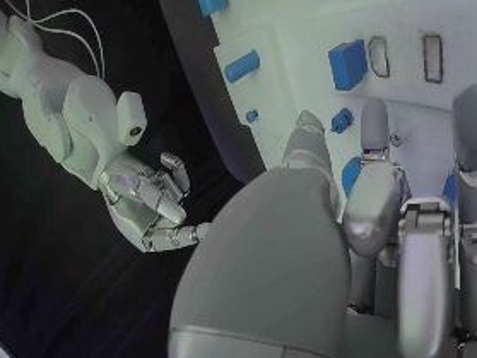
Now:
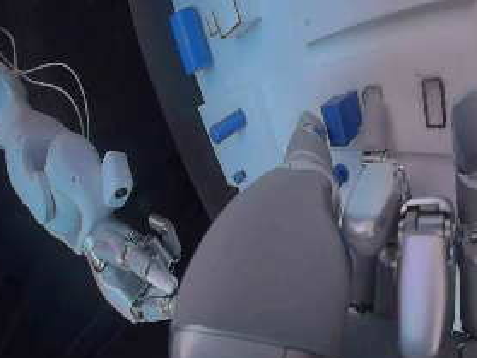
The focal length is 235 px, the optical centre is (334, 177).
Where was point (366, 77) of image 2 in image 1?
[372, 28]
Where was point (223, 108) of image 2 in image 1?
[237, 50]
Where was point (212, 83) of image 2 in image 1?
[228, 25]
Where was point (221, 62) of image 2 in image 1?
[237, 5]
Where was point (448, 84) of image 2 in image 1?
[447, 43]
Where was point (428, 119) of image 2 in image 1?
[427, 73]
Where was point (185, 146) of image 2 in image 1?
[199, 85]
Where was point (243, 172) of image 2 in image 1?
[255, 111]
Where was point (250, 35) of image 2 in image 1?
out of view
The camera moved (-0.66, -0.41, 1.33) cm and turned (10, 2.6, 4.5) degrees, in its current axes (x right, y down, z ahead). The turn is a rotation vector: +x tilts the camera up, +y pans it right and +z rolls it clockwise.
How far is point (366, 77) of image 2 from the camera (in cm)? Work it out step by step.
Match in image 1: (372, 28)
Lens distortion: too large to triangulate
Estimated depth ≈ 13.7 cm
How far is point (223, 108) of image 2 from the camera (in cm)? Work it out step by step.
Match in image 1: (237, 50)
Lens distortion: too large to triangulate
Estimated depth ≈ 23.1 cm
